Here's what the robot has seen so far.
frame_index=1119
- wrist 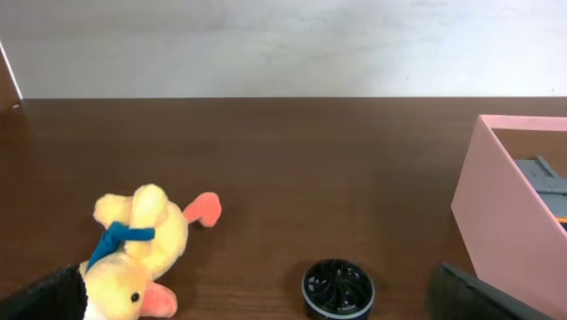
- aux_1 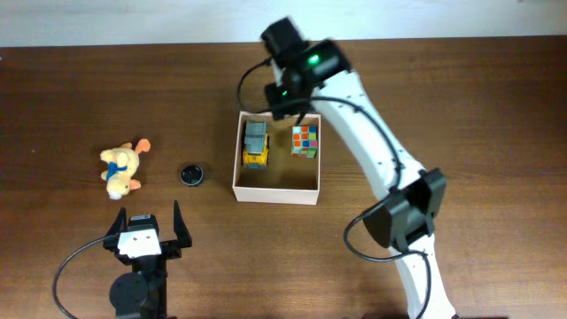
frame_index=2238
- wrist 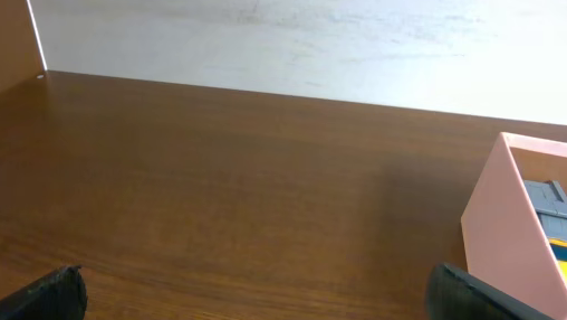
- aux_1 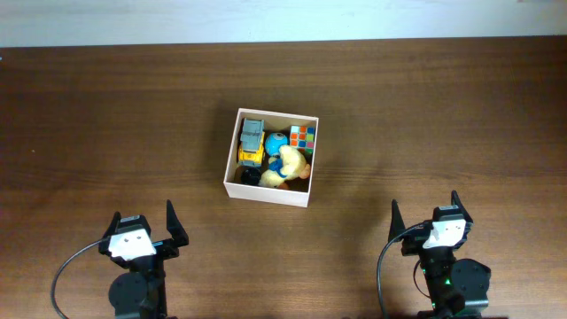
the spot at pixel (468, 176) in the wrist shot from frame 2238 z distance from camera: 45.3 cm
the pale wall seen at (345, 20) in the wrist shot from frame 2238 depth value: 55.3 cm
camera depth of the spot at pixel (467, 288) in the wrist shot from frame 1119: 8.1 cm
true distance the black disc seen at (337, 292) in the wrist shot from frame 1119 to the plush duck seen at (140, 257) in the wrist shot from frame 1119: 14.7 cm
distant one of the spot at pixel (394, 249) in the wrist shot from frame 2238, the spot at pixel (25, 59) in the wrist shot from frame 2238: the spot at pixel (25, 59) in the wrist shot from frame 2238
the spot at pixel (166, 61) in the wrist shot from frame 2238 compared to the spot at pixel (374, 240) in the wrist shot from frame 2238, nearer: the spot at pixel (374, 240) in the wrist shot from frame 2238
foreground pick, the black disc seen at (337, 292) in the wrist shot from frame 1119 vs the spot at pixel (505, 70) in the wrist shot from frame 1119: the black disc seen at (337, 292) in the wrist shot from frame 1119
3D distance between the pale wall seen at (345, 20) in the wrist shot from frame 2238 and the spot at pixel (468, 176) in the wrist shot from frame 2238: 28.2 cm
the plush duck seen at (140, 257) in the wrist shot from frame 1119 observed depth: 26.3 cm
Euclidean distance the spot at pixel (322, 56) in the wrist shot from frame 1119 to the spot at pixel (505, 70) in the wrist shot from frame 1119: 28.2 cm
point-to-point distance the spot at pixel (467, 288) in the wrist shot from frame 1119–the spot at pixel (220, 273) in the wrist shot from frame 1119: 25.6 cm
